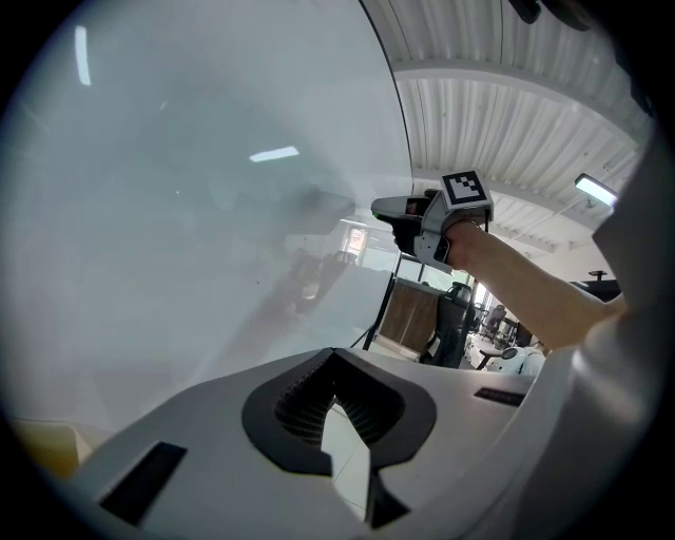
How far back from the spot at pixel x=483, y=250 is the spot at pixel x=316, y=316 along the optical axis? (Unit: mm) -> Approx. 129 mm.
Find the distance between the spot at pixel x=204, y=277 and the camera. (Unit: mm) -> Approx. 109 mm.
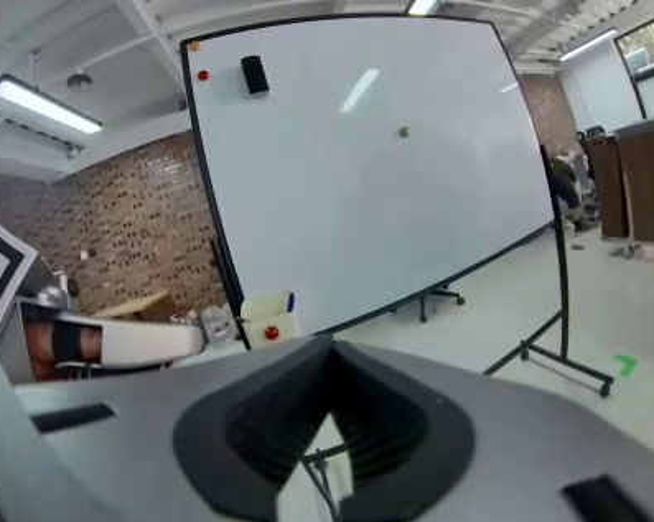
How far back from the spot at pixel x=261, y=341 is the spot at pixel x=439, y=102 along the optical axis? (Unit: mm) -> Approx. 105 mm.
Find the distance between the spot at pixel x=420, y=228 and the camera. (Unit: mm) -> Approx. 715 mm.
